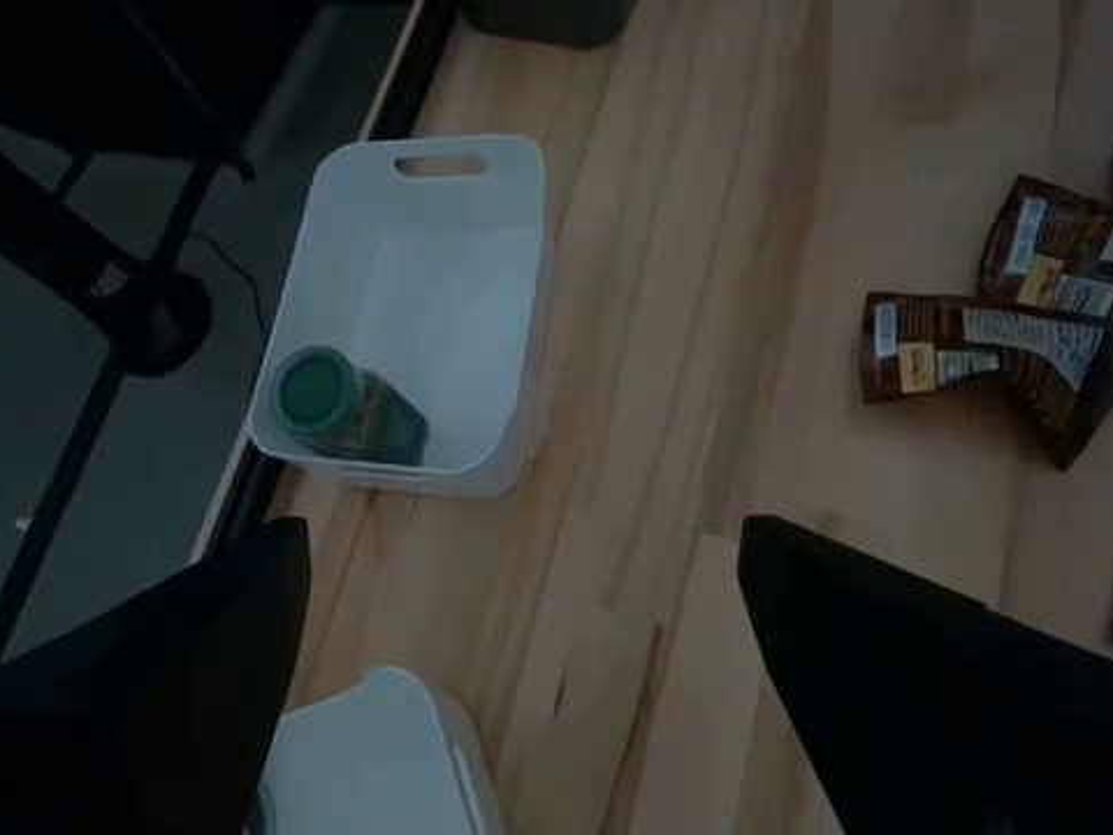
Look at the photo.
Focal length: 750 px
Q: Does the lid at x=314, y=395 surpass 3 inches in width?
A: No
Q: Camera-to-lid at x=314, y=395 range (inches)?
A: 14 inches
